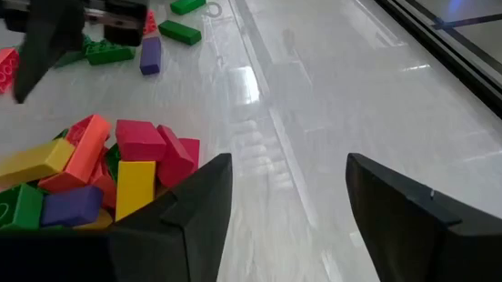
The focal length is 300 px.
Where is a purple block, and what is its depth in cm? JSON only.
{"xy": [72, 206], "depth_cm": 21.6}
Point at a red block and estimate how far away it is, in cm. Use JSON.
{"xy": [141, 141], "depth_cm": 22.6}
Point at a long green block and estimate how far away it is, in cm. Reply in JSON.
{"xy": [173, 30], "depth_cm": 47.3}
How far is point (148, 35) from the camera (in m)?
0.492
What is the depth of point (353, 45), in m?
0.439
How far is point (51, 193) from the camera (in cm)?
23.0
